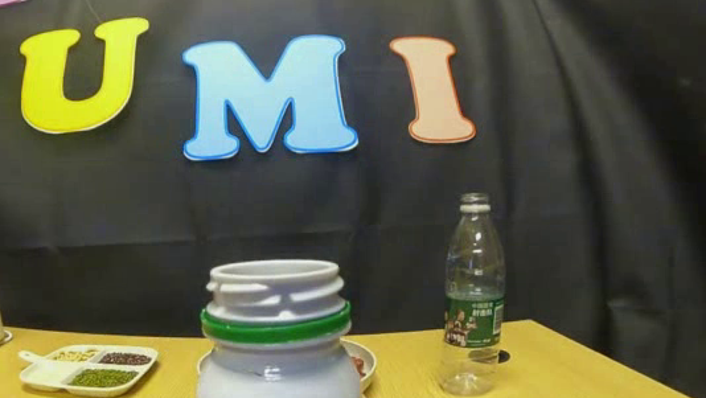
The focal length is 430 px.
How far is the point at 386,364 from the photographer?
0.504 m

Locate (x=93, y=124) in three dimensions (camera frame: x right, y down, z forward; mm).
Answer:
(-470, -175, 694)

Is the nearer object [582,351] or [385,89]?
[582,351]

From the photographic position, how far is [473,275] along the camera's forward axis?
406mm

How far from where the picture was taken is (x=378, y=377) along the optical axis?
0.459m

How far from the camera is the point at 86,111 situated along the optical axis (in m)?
0.693

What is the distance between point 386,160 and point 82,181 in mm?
560

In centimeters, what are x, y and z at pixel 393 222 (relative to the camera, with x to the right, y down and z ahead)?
(7.4, 4.8, 78.1)

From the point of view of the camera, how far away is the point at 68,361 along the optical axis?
0.381m

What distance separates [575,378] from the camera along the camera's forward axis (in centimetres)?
41.1

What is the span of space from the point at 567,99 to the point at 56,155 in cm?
105.1

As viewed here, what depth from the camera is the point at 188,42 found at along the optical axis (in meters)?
0.741

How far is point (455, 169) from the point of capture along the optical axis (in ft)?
2.670

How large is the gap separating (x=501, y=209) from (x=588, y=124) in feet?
1.006

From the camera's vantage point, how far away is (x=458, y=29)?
852mm

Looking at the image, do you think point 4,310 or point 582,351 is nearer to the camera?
point 582,351

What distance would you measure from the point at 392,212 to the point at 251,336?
0.691m

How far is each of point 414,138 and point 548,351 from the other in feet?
1.577

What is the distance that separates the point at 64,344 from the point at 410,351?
0.514m

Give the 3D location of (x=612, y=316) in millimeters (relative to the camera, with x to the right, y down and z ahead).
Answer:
(569, 253, 774)
